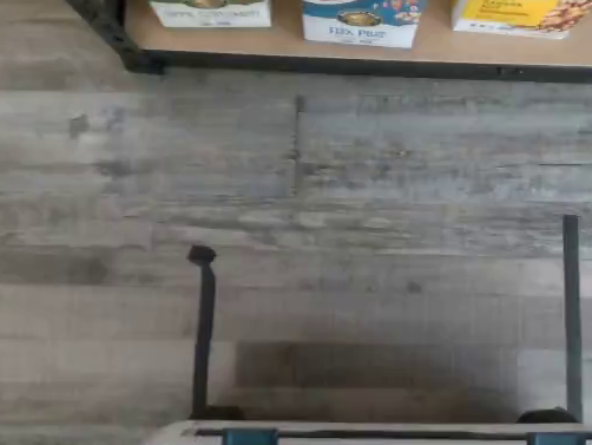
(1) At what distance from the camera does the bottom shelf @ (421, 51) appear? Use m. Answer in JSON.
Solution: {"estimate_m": 0.835}
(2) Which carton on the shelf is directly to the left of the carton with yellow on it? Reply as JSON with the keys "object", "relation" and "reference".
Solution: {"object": "blue and white carton", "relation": "directly left of", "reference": "carton with yellow on it"}
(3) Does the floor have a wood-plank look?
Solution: Yes, the floor has a wood-plank look.
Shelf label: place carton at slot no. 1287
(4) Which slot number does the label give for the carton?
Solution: The label gives slot number 1287 for the carton.
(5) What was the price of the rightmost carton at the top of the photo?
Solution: Can't tell from the photo.
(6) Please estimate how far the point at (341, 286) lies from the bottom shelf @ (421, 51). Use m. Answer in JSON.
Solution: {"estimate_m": 0.302}
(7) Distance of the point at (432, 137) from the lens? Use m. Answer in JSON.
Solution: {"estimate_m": 0.901}
